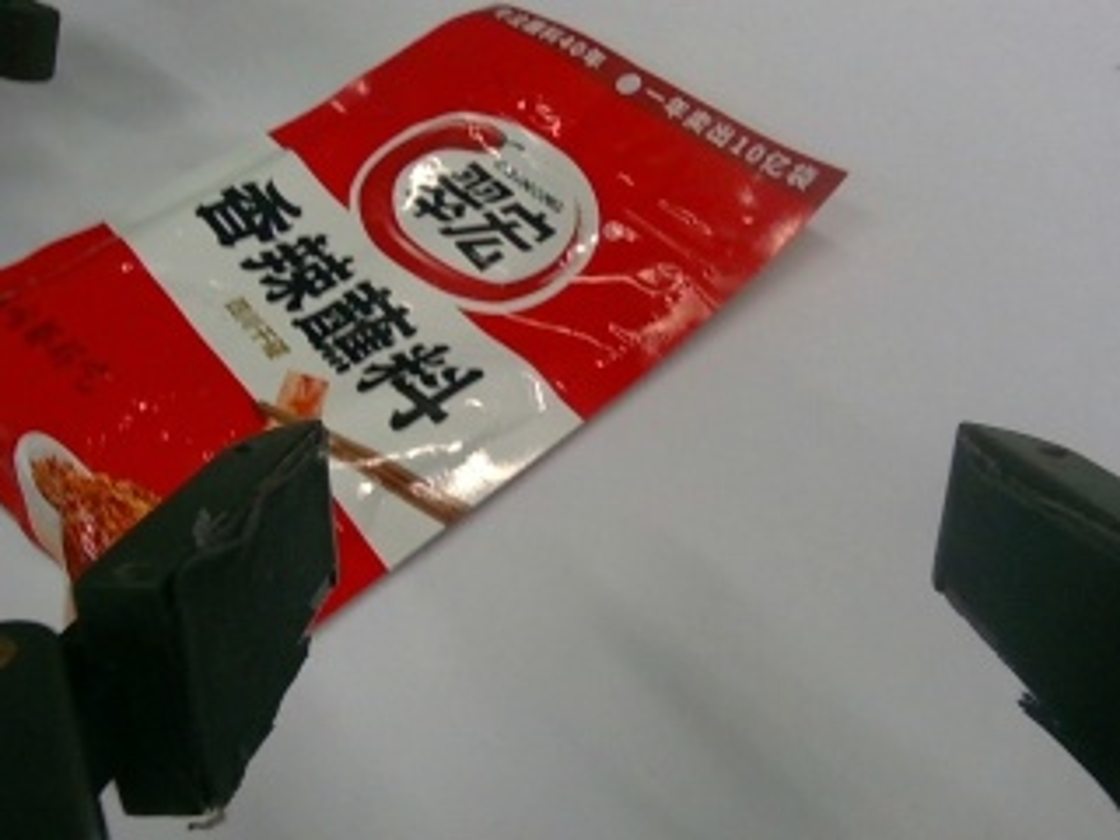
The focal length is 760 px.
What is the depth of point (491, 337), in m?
0.20
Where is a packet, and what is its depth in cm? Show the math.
Pixel: (418, 274)
Edges: (4, 504), (760, 137)
Size in the image = sqrt((760 - 4)**2 + (504 - 137)**2) = 840 px
Physical size ~ 22.2 cm
Distance = focal length * physical size / size in the image = 760 * 22.2 / 840 = 20.1 cm
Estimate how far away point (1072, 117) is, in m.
0.25
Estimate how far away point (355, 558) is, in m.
0.17
